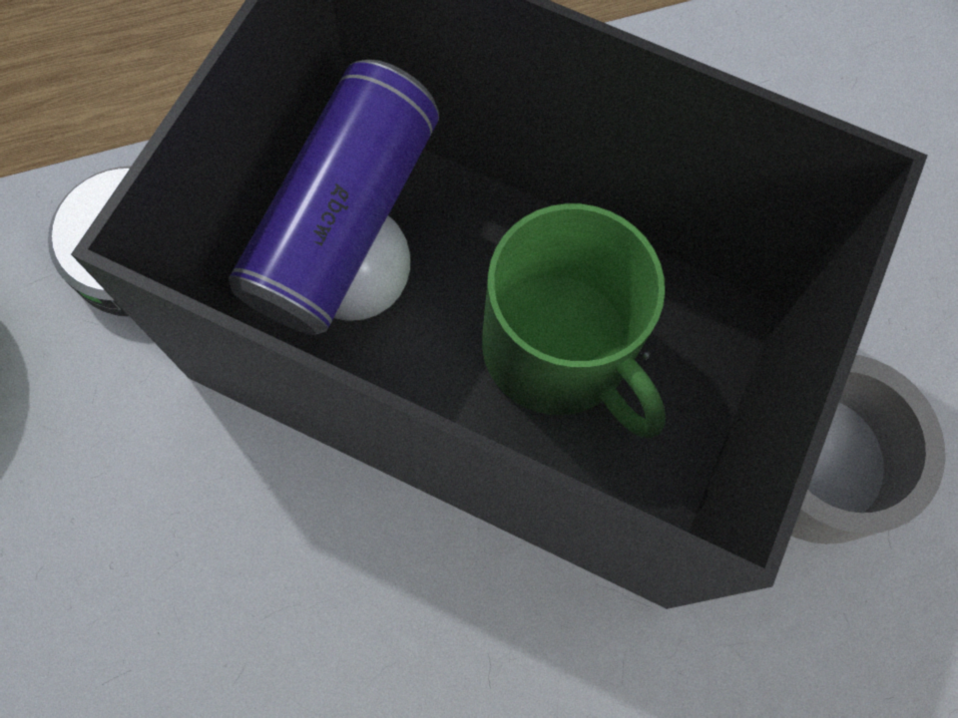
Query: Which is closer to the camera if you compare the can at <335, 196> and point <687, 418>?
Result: can at <335, 196>
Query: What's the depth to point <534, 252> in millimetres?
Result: 495
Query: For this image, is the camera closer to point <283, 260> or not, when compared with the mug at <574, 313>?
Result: Yes.
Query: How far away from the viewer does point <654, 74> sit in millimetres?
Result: 410
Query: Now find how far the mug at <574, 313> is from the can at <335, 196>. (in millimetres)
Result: 169
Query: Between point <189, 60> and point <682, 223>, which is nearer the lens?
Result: point <682, 223>
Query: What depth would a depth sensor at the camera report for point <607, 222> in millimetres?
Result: 459
